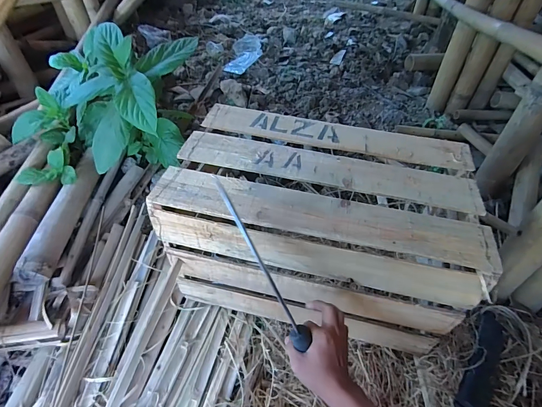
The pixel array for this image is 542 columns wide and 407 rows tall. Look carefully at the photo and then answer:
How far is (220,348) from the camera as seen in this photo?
754mm

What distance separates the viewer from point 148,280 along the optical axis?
864 millimetres

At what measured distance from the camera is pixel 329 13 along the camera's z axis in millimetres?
2206

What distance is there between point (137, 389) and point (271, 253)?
1.416 feet

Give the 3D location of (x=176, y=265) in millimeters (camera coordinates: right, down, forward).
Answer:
(-198, 132, 670)

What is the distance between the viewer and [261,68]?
1.63m

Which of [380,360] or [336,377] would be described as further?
[380,360]

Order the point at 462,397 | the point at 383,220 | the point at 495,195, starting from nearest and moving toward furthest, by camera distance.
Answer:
the point at 383,220, the point at 462,397, the point at 495,195

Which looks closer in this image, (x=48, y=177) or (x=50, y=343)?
(x=50, y=343)

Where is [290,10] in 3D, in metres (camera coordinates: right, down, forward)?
(0.137, -1.345, 2.214)

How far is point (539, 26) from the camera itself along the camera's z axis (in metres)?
1.84

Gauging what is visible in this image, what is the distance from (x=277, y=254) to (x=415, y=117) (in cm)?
113.1

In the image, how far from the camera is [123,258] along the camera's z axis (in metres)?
0.88

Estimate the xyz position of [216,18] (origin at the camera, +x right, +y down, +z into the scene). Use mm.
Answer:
(-335, -1133, 1944)

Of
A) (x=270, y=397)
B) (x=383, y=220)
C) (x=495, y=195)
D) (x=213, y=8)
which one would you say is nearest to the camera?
(x=383, y=220)

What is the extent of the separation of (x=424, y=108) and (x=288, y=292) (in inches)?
48.24

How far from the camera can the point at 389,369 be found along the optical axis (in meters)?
0.73

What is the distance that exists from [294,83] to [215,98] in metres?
0.39

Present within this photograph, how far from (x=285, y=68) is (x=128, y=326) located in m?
1.38

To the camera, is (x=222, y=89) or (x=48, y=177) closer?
(x=48, y=177)

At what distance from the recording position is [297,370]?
0.47 meters

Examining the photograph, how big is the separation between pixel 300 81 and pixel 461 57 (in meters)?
0.68

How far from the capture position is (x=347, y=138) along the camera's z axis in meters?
0.70
